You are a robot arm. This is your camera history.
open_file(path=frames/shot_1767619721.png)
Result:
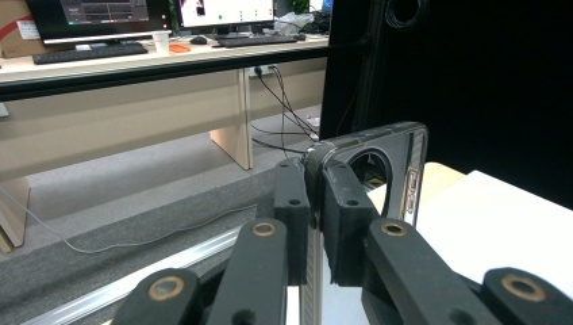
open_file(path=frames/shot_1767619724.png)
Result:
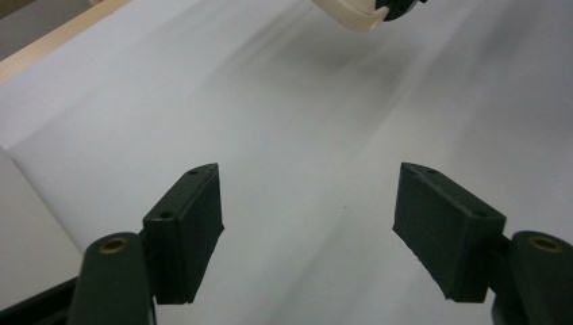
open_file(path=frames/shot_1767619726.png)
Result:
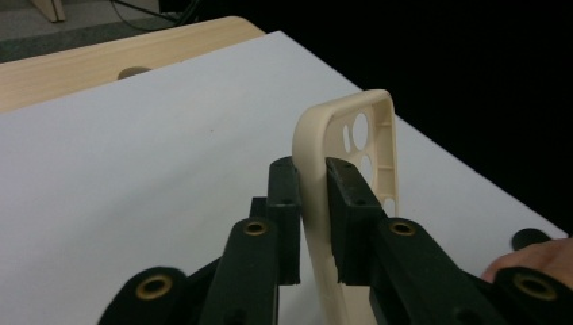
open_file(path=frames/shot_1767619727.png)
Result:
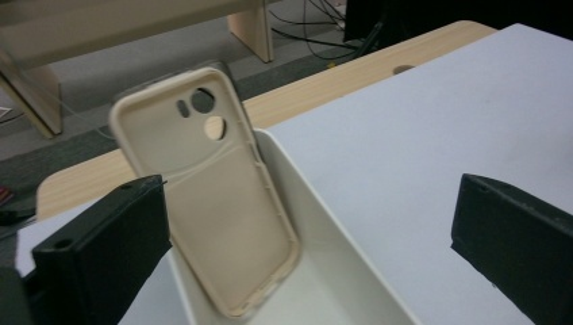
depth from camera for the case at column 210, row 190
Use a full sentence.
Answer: From the viewpoint of this photo, the case at column 210, row 190 is 21.0 cm away.
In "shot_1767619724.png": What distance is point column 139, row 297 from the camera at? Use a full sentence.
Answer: The range from the camera to point column 139, row 297 is 5.3 cm.
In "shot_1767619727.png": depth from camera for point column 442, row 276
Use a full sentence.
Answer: The camera sees point column 442, row 276 at a depth of 24.1 cm.
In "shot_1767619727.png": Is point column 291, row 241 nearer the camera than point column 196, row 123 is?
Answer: No
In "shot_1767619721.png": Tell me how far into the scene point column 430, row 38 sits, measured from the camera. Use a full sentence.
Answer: The z-distance from the camera to point column 430, row 38 is 117.6 cm.
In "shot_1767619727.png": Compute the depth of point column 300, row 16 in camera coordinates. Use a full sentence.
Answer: The distance from the camera to point column 300, row 16 is 218.4 cm.
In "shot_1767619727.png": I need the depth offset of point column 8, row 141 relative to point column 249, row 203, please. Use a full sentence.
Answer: Depth-wise, point column 8, row 141 exceeds point column 249, row 203 by 122.4 cm.
